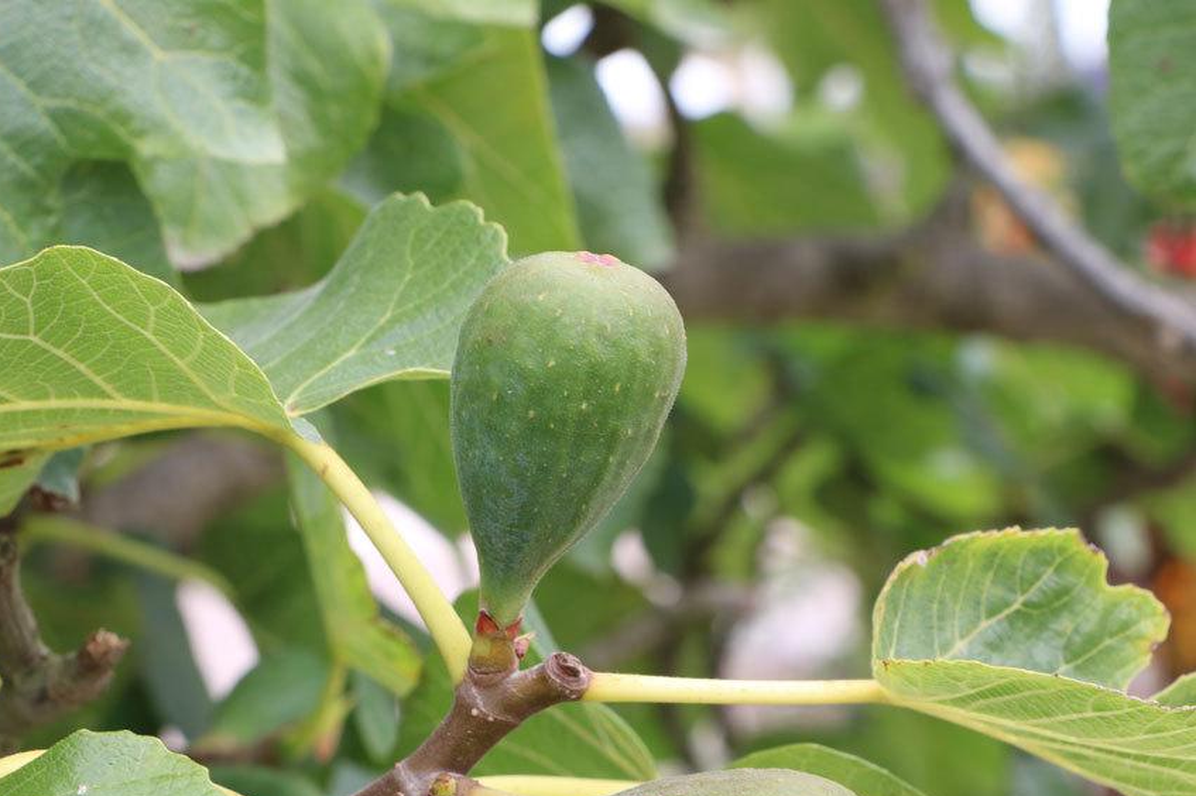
The unripe fig at 555,409 appears at a camera distance of three hundred sixty-one millimetres.
Measured from the camera, the large green fig leaf at 372,305 sits behind the fig stem at 727,690 by sixty-three millimetres.
The picture puts the point at 547,515 at a depth of three hundred seventy millimetres.
With the point at 558,443 set to zero depth, the point at 427,243 sits at seventy-five millimetres.
Looking through the camera, the point at 95,366 is about three hundred ninety-four millimetres away.
The distance of the large green fig leaf at 372,305 from the unripe fig at 555,409 is about eighty-five millimetres.
The actual distance between the point at 547,515 and the fig stem at 727,690 is close to thirty-nine millimetres.
